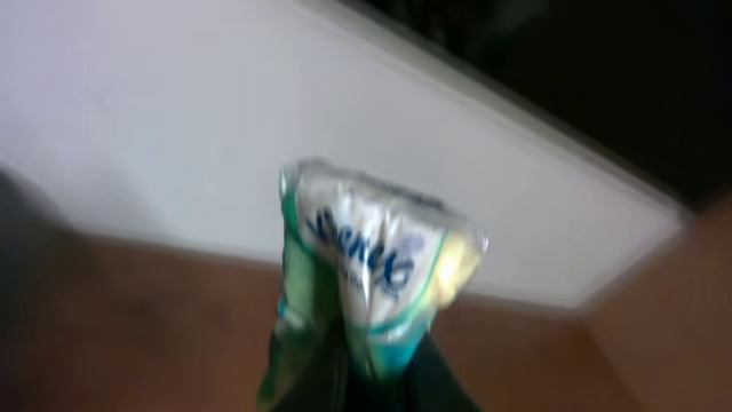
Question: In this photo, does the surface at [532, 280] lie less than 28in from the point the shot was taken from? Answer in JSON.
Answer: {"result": false}

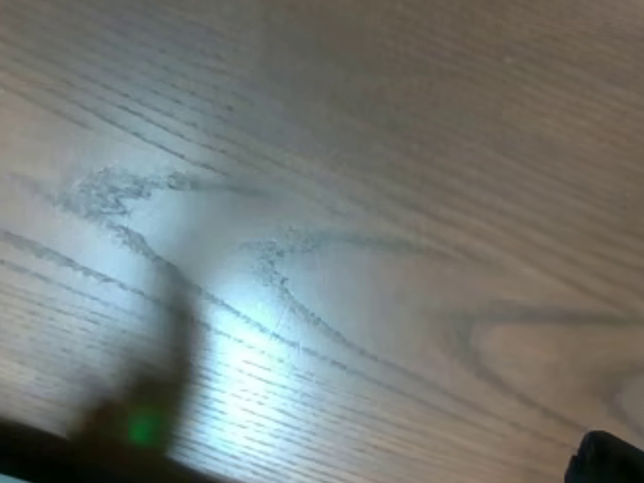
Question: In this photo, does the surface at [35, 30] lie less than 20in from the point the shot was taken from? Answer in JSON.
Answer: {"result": true}

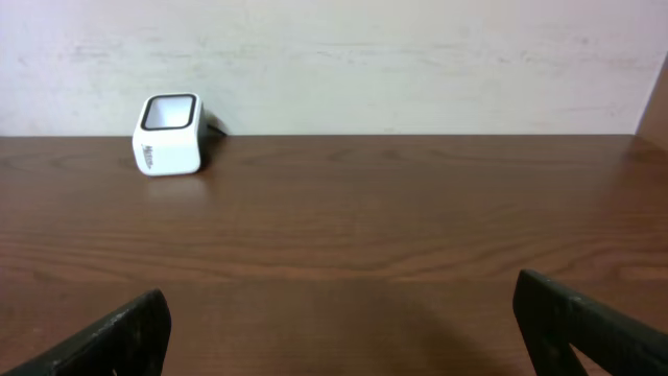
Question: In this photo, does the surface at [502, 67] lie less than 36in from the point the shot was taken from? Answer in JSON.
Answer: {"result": true}

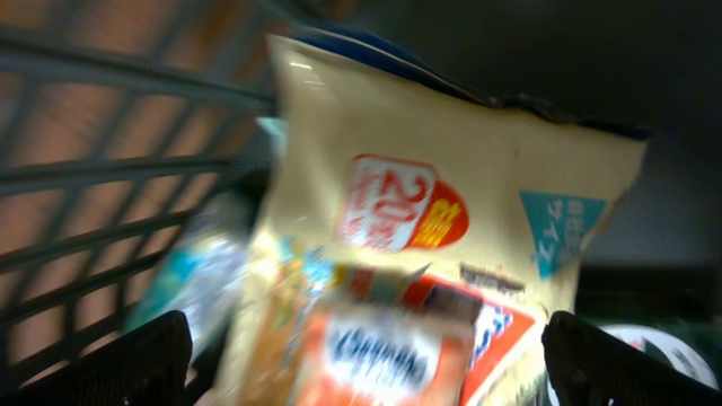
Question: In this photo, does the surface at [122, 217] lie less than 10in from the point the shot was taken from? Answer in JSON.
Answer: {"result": true}

